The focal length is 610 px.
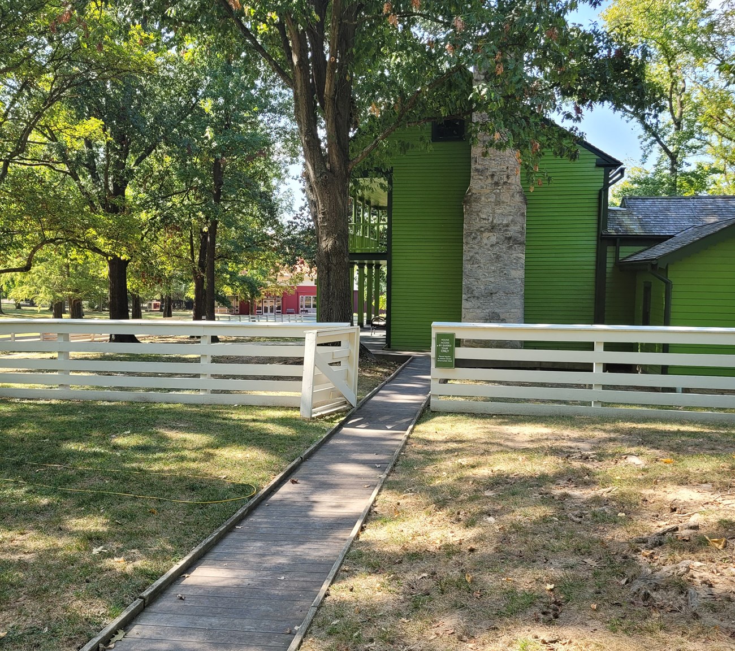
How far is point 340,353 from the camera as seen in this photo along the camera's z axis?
934 centimetres

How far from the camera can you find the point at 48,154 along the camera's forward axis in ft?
63.6

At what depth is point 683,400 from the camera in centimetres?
888

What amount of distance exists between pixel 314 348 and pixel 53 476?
3629 mm

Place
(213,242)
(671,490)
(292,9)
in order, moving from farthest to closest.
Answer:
(213,242) > (292,9) > (671,490)

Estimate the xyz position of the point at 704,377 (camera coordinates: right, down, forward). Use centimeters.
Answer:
(485, 75, 880)

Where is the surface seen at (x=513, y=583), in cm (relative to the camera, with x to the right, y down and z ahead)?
(90, 159, 377)

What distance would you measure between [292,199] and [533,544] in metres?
30.8

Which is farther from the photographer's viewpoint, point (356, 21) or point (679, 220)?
point (679, 220)

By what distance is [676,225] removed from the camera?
55.6 feet

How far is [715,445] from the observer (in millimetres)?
7090

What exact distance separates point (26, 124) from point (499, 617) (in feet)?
57.1

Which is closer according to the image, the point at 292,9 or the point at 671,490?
the point at 671,490

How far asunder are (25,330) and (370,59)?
9.46 m

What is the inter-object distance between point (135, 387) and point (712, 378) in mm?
9275

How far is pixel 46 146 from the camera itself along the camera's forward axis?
1947 cm

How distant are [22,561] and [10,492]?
5.14 ft

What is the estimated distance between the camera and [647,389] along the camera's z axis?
1351 cm

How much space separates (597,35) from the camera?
1501 centimetres

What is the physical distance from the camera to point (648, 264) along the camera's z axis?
47.3 feet

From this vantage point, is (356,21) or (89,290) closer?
(356,21)

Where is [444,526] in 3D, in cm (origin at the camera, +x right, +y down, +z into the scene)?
(60, 155, 471)

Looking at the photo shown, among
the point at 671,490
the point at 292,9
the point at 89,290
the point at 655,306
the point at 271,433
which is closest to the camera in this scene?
the point at 671,490
